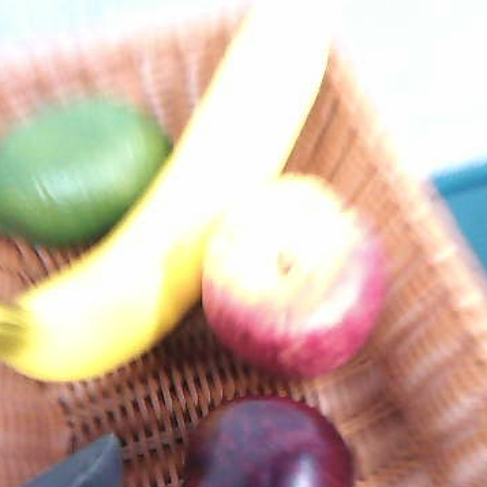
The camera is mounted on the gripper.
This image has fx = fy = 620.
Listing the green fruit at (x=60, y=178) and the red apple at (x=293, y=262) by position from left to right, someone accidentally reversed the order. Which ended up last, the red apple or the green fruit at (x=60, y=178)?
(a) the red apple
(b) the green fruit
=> (b)
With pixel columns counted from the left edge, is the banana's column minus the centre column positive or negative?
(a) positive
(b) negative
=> (b)
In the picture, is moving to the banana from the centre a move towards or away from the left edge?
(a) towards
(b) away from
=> (a)
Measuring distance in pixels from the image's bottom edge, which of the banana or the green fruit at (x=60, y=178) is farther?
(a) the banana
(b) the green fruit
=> (b)
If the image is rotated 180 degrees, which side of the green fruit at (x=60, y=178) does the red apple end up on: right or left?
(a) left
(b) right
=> (a)
